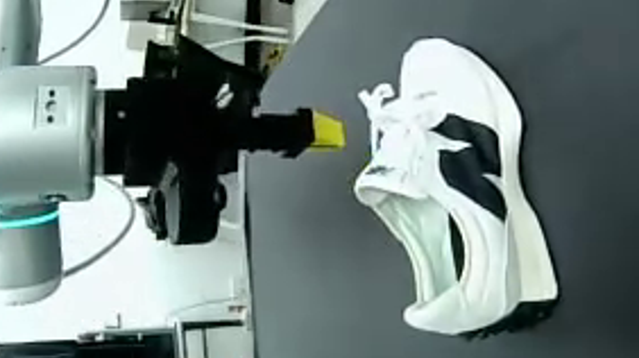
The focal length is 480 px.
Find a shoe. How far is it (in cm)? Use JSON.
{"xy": [442, 175], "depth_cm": 37.1}
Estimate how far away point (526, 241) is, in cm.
37.5
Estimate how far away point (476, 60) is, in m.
0.42
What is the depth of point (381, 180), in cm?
38.1
